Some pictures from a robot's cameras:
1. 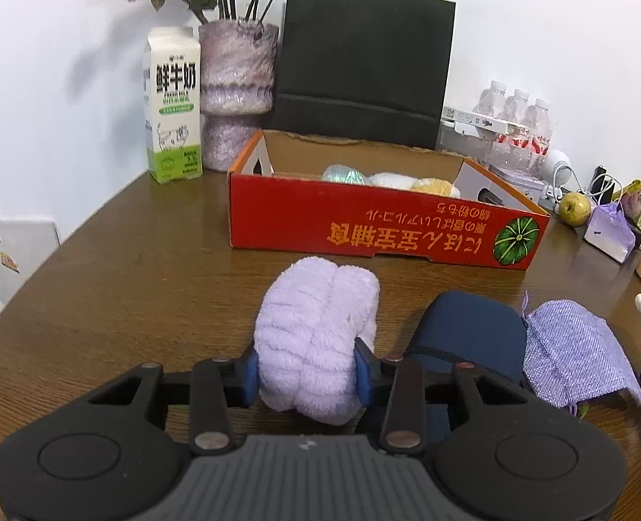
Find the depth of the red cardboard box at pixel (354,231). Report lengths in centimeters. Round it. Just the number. 29
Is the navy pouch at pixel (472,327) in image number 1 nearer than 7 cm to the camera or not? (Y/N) N.
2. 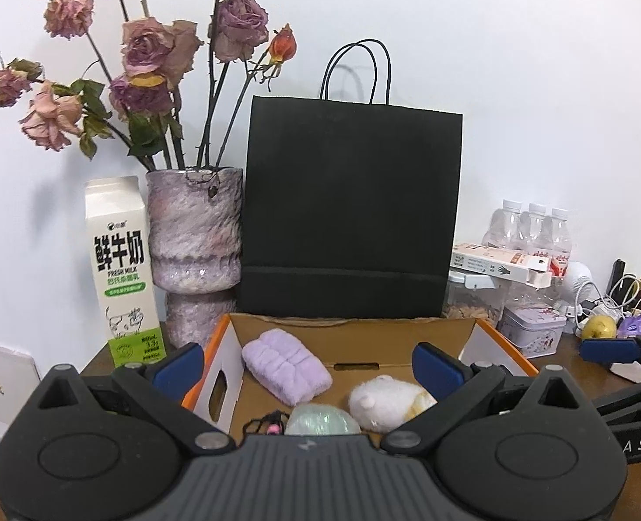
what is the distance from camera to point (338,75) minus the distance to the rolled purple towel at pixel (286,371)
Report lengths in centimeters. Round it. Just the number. 11
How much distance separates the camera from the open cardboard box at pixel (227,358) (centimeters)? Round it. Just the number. 33
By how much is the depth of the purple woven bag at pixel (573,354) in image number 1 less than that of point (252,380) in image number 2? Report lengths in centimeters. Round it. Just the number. 20
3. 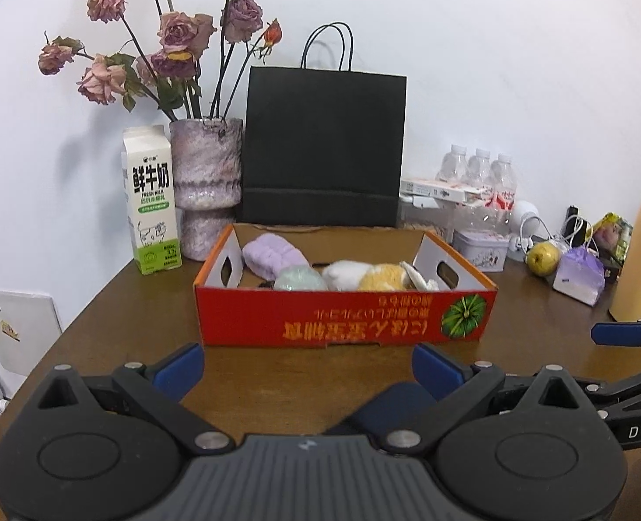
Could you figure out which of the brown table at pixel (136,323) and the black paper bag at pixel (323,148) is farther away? black paper bag
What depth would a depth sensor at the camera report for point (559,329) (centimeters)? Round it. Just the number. 38
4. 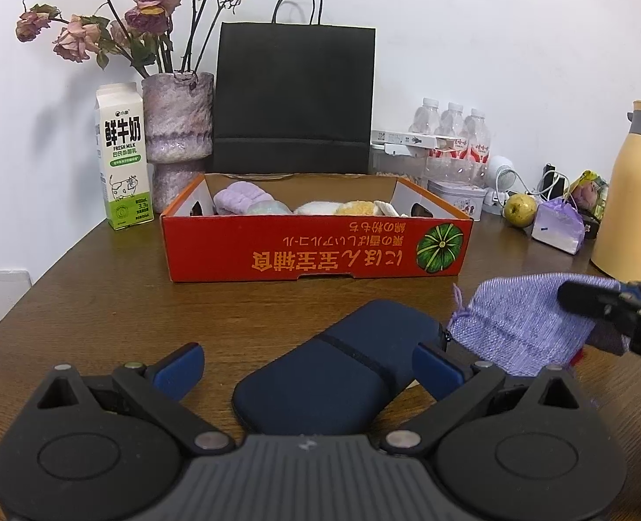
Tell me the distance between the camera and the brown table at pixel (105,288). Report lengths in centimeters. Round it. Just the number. 29
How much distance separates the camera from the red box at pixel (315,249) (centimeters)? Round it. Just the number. 32
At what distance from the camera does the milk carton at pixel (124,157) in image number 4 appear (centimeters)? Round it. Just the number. 42
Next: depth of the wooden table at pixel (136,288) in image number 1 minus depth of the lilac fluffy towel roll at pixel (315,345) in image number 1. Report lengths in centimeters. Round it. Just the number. 10
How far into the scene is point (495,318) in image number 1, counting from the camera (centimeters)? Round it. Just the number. 19
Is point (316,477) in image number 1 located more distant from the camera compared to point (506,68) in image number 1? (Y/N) N.
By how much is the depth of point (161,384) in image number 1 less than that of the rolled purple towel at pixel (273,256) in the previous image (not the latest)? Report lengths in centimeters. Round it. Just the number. 37
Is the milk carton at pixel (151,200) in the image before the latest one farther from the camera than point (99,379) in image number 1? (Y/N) Y.
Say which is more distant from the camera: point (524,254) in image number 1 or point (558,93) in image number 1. point (558,93) in image number 1
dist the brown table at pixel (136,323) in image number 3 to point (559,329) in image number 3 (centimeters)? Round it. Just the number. 58
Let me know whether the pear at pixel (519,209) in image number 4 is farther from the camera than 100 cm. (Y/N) N.
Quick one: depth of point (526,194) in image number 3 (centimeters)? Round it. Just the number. 67
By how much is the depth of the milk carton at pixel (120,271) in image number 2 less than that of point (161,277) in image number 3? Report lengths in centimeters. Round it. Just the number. 15
